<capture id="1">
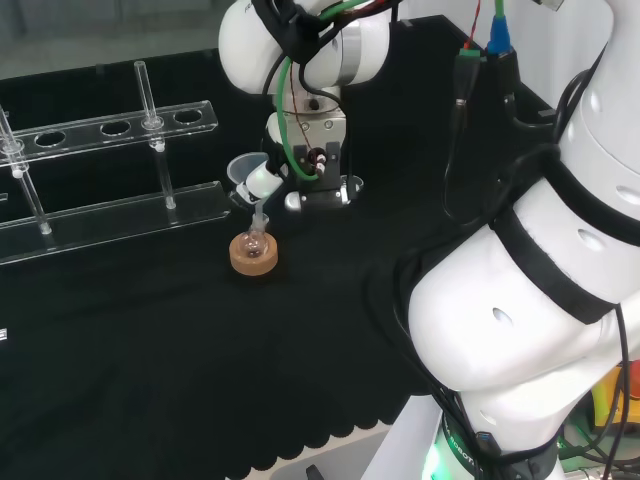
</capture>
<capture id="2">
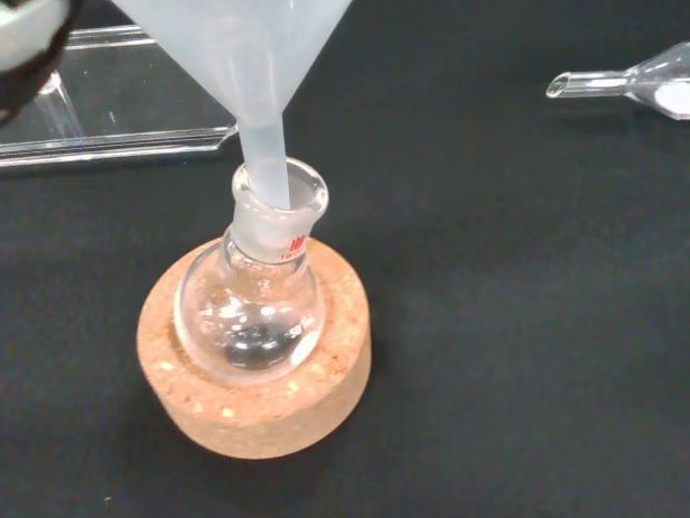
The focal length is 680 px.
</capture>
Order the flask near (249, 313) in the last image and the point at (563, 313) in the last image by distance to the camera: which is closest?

the flask near (249, 313) in the last image

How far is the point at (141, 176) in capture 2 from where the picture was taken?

32.0 cm

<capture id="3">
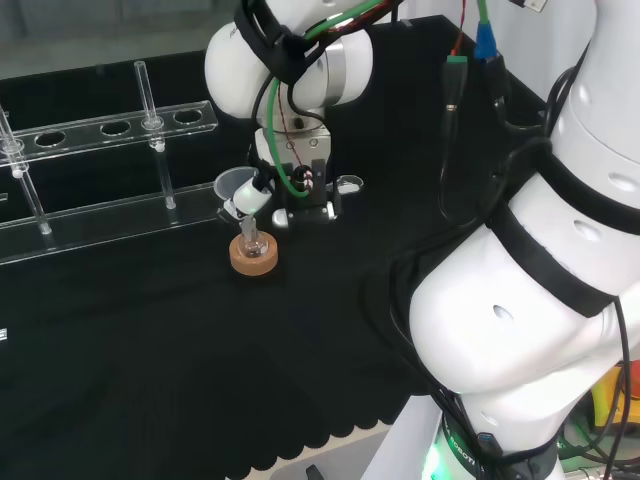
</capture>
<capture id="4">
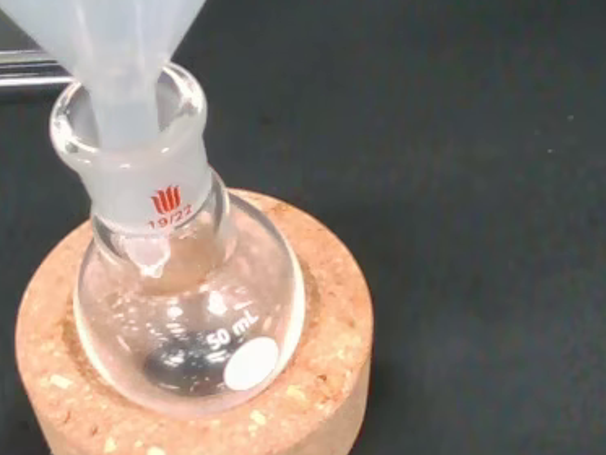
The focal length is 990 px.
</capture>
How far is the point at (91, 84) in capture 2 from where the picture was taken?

36.0 cm

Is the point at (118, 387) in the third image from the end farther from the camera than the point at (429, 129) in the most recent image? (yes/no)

no

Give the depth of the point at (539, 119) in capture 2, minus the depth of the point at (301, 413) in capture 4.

13.4 cm

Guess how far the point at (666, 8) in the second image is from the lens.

38.6 cm

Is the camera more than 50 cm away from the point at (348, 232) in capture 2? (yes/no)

no

